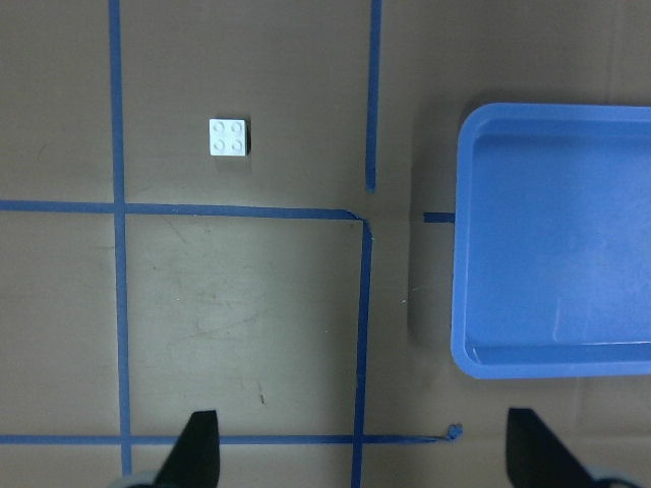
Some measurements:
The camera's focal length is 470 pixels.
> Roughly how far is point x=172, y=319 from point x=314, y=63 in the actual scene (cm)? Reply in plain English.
28.7 centimetres or so.
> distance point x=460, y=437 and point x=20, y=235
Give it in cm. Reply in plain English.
About 49.4 centimetres.
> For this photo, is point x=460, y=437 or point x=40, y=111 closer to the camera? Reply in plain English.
It's point x=40, y=111.
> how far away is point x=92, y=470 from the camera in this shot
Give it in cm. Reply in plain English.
The depth is 49.2 centimetres.
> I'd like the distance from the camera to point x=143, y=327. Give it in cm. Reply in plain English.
It's 47.3 centimetres away.
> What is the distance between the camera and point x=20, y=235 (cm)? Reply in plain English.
Estimated at 45.1 centimetres.
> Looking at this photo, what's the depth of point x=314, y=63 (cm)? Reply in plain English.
Maybe 44.6 centimetres.
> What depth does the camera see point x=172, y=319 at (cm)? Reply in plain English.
The depth is 47.3 centimetres.
